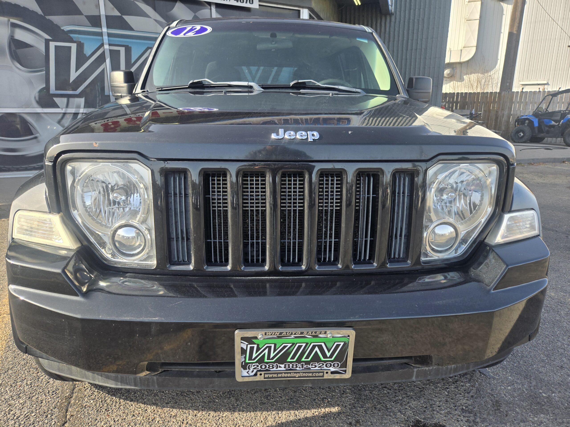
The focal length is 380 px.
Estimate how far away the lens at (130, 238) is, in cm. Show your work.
Edge pixels: (110, 240), (149, 240)
Physical size ≈ 11.9 cm
Size in pixels = 149 − 110 = 39 px
Depth = focal length × physical size / size in pixels = 380 × 11.9 / 39 = 115.9 cm
